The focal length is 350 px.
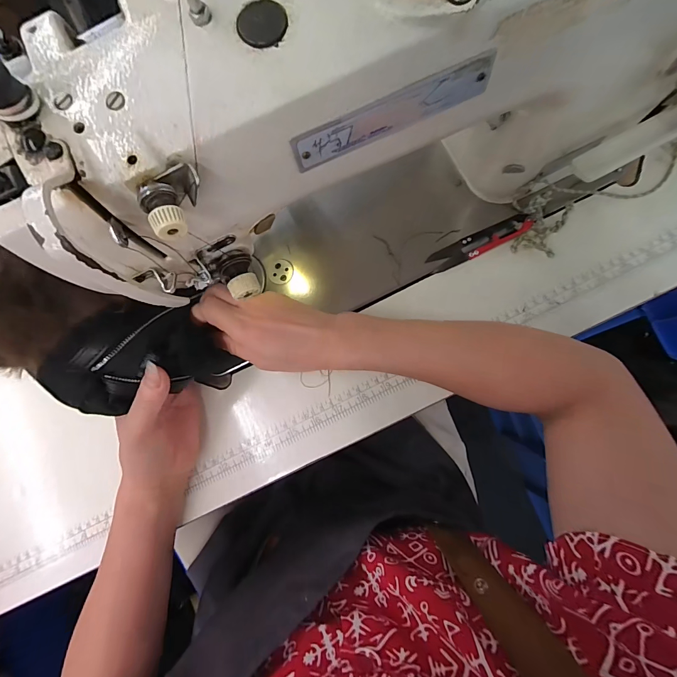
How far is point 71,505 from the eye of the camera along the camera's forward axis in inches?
16.45

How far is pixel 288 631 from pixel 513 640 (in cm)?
14.7

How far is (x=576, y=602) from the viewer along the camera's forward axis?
0.20m

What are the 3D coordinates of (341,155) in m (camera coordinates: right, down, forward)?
(0.001, -0.096, 0.184)

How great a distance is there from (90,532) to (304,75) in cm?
44.1

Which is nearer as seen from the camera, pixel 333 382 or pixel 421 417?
pixel 333 382

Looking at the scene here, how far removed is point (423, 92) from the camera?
0.561 feet

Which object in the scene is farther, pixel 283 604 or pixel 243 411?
pixel 243 411

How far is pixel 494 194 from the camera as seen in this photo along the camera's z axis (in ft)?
1.20

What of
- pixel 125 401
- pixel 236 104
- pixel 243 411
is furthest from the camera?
pixel 243 411

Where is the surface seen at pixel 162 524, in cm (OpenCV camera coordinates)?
(-15.7, 16.5, 31.2)

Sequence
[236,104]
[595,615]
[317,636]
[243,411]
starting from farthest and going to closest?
[243,411]
[317,636]
[595,615]
[236,104]

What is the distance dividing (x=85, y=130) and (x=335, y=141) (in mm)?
111

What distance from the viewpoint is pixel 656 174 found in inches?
14.05

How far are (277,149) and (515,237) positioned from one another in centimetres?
27.5

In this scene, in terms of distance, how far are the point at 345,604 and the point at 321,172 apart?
12.33 inches

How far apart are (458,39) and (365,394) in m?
0.27

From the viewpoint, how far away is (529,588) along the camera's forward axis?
0.760 ft

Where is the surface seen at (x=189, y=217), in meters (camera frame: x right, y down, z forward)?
(-0.079, -0.064, 0.185)

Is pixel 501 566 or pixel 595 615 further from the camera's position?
pixel 501 566

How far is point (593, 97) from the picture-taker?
9.69 inches

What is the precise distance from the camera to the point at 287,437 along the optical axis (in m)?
0.35

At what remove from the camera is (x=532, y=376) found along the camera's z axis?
27.7 cm
